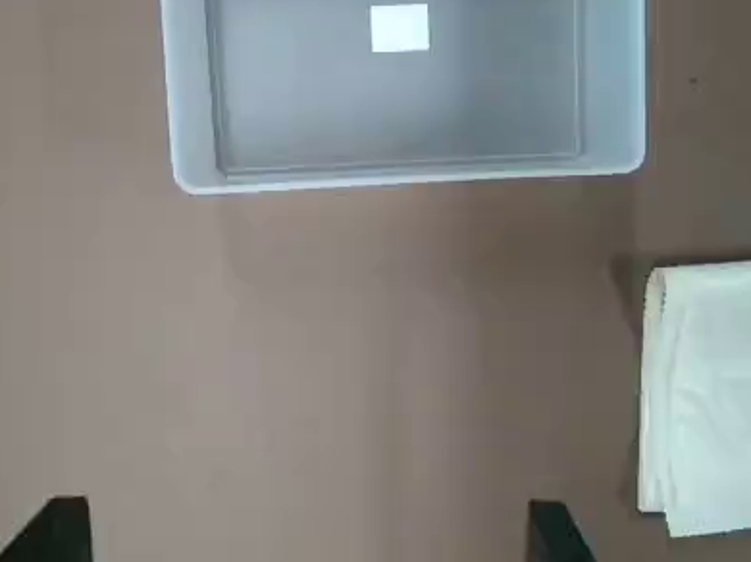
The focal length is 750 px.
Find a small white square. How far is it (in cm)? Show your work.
Pixel: (399, 24)
Edge pixels: (370, 28), (428, 28)
Size in the image = 428 − 370 = 58 px
True size ≈ 4.6 cm
Distance = focal length × true size ÷ size in the image = 750 × 4.6 ÷ 58 = 59.5 cm
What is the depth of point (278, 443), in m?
0.635
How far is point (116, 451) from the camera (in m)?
0.636
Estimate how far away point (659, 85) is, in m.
0.600
